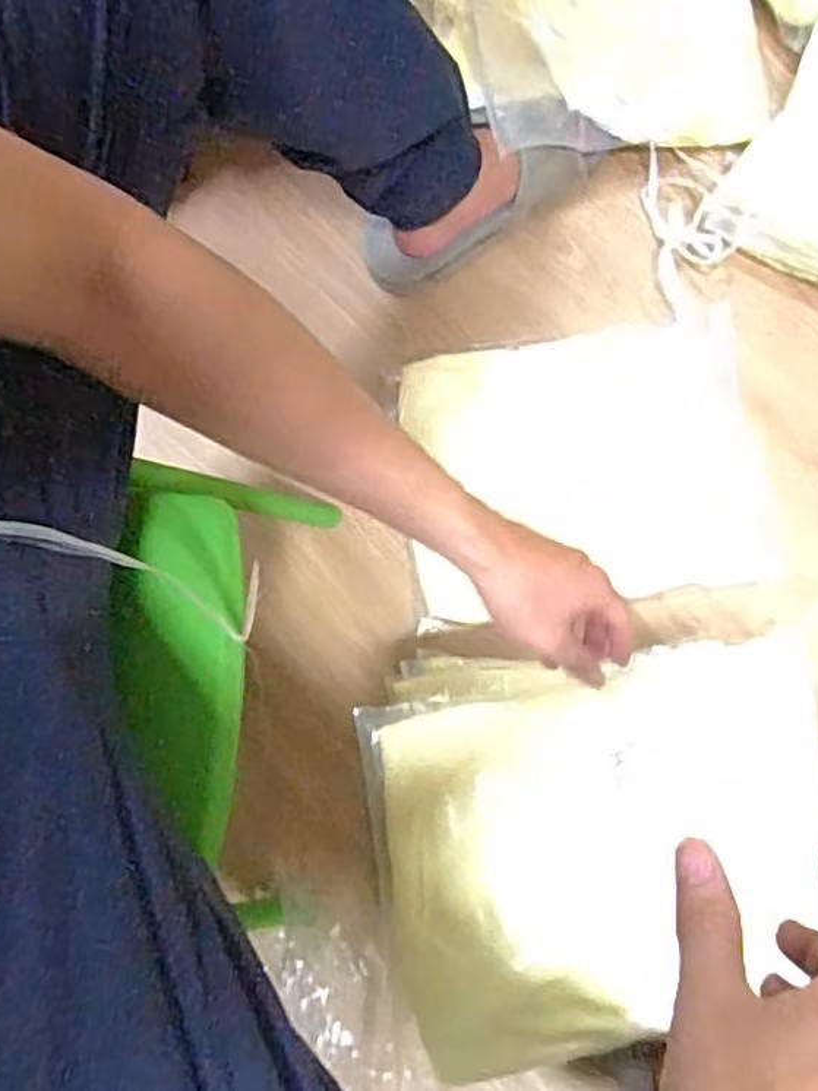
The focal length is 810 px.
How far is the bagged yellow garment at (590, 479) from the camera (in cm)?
72.9
